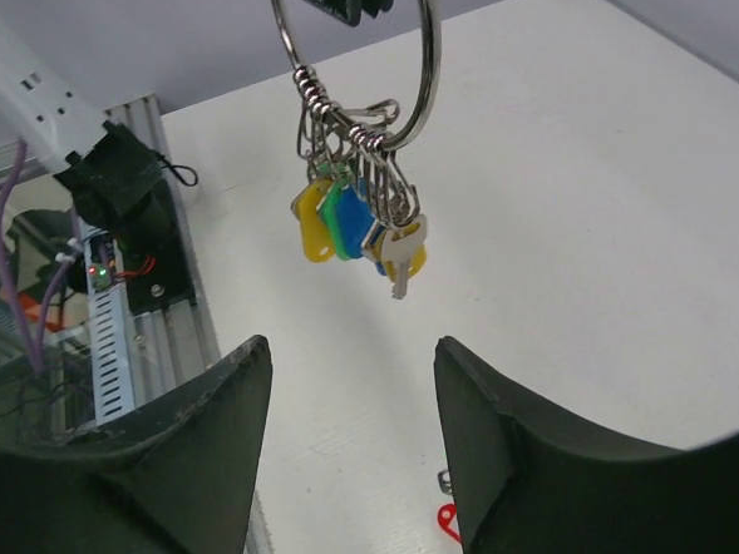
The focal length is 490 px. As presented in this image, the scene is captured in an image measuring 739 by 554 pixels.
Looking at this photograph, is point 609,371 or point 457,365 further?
point 609,371

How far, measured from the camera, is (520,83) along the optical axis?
676 mm

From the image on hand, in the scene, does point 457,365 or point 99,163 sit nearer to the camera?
point 457,365

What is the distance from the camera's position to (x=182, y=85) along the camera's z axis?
0.766 meters

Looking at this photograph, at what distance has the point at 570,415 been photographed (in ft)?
0.288

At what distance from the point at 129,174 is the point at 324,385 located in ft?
0.906

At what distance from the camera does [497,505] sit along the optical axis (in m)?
0.085

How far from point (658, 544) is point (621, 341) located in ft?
1.451

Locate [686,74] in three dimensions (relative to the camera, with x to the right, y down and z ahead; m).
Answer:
(0.417, -0.266, 0.652)

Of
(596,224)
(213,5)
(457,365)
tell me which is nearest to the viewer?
(457,365)

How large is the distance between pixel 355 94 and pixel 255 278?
332 mm

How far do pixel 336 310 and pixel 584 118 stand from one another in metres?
0.404

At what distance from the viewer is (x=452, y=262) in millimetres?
510

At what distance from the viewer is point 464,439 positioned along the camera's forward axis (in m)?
0.110

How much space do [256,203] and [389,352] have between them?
0.856ft

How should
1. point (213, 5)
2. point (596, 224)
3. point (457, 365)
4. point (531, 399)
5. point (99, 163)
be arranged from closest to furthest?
point (531, 399), point (457, 365), point (99, 163), point (596, 224), point (213, 5)

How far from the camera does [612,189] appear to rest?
54.7cm

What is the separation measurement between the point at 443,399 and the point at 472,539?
4.0 centimetres

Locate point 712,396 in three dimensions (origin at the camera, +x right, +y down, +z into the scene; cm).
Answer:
(28.3, 9.9, 40.4)

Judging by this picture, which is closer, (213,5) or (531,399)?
(531,399)

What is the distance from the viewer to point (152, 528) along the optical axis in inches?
2.46

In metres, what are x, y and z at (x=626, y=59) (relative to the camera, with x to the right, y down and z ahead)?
(0.355, -0.300, 0.683)

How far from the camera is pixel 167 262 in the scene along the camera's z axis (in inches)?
21.38
